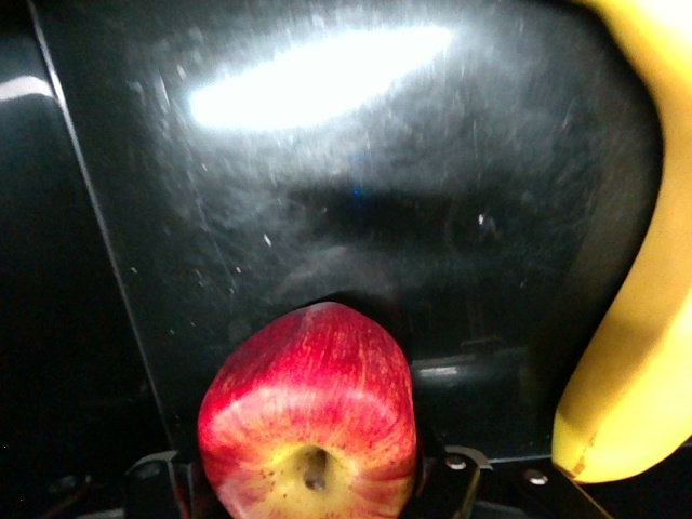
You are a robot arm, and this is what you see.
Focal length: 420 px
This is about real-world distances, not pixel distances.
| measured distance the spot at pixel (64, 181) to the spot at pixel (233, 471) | 4.8 in |
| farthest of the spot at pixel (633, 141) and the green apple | not in view |
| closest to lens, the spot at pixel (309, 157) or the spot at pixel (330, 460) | the spot at pixel (330, 460) |
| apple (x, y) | (308, 428) |
